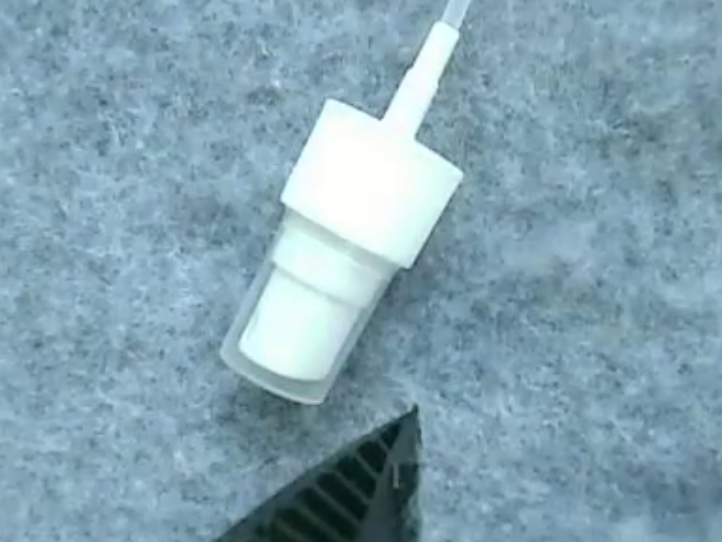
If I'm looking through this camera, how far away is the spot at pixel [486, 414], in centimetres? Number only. 13.1
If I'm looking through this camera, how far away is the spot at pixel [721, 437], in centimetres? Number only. 12.1
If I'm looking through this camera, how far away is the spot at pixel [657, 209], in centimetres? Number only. 12.7
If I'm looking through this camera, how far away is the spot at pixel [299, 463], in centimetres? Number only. 13.7
